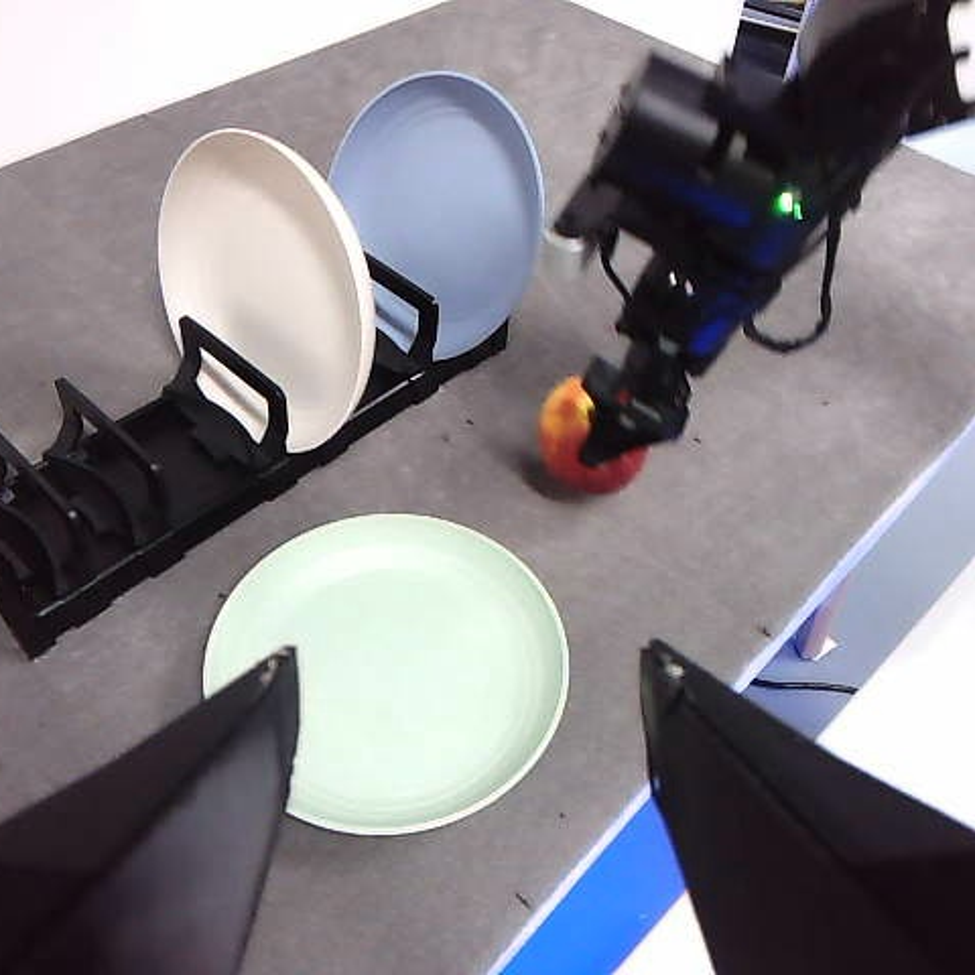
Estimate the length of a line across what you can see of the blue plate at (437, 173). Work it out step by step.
Physical size ~ 18.6 cm
Edge pixels: (383, 91), (519, 301)
Apparent size = sqrt((519 - 383)**2 + (301 - 91)**2) = 250 px
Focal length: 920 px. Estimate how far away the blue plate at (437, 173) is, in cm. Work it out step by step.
Distance = focal length * physical size / apparent size = 920 * 18.6 / 250 = 68.4 cm
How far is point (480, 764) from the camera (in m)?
0.488
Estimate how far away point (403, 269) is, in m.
0.688
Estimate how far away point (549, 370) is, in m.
0.707
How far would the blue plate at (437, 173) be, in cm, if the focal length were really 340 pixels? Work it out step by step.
Distance = focal length * physical size / apparent size = 340 * 18.6 / 250 = 25.3 cm
